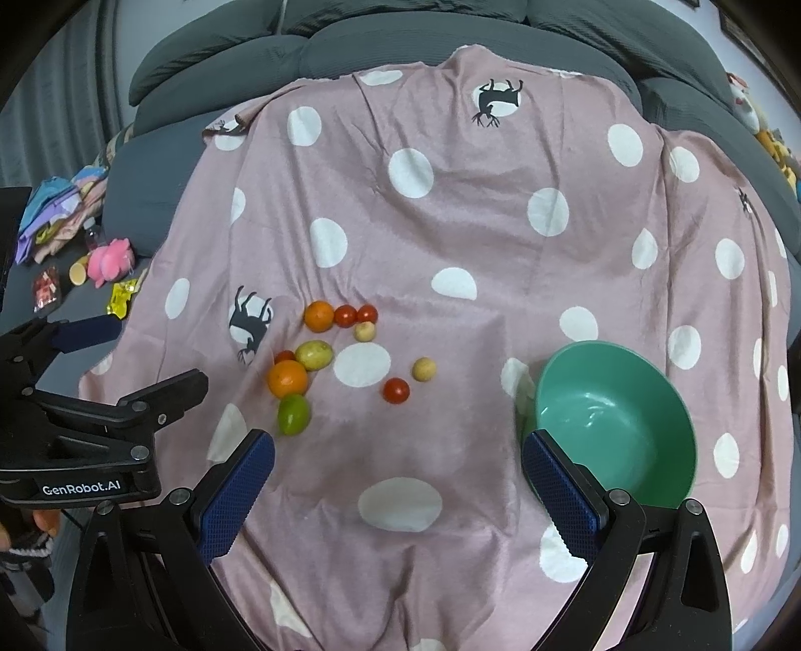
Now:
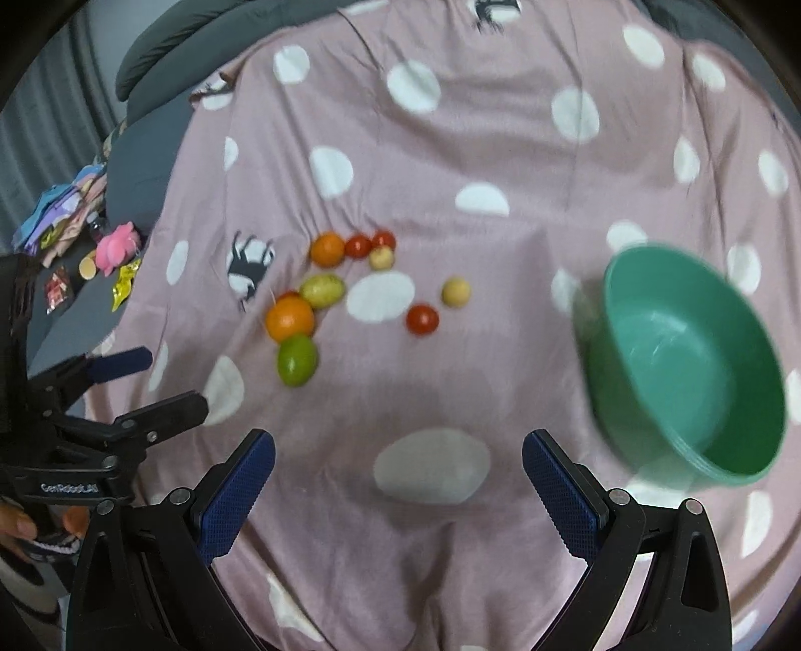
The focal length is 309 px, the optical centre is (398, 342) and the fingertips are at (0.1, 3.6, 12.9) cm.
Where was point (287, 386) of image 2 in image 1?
[285, 435]
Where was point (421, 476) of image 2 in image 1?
[392, 512]
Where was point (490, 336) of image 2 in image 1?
[448, 408]
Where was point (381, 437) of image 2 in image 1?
[361, 482]
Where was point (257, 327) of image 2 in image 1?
[258, 381]
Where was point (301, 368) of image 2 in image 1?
[297, 421]
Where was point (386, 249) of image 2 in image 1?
[370, 324]
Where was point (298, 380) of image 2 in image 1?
[294, 431]
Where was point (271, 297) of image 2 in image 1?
[270, 355]
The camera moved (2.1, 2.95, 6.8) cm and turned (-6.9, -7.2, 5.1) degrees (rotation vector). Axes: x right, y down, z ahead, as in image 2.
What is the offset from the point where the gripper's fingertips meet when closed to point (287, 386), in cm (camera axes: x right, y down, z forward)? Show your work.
In image 1: (285, 435)
Lens distortion: too large to triangulate
Estimated depth ≈ 24.0 cm
Right of the camera ≈ -9.1 cm
Down from the camera ≈ 3.6 cm
From the fingertips = (right, down, depth) - fingertips = (-9.1, 3.6, 24.0) - (0.1, 3.6, 12.9) = (-9.2, 0.0, 11.1) cm
Is that point where the fingertips would close? no
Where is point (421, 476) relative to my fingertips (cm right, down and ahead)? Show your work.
In image 1: (392, 512)
Lens distortion: large, but it has little effect on this depth
With the camera's turn undone = (392, 512) rotated by (6.9, 7.2, -5.1) degrees = (443, 466)
Parallax in x = 443 - 421 = 22 px
Pixels from centre = 443 - 398 = 45 px
Depth = (focal length * move right - pixels from centre * move ahead) / parallax = (309 * 2.1 - 45 * 6.8) / 22 = (648.9 - 306) / 22 = 342.9 / 22 = 15.6 cm
Right of the camera ≈ 1.2 cm
Down from the camera ≈ 7.3 cm
From the fingertips = (right, down, depth) - fingertips = (1.2, 7.3, 15.6) - (0.1, 3.6, 12.9) = (1.1, 3.7, 2.7) cm
Is that point where the fingertips would close? no
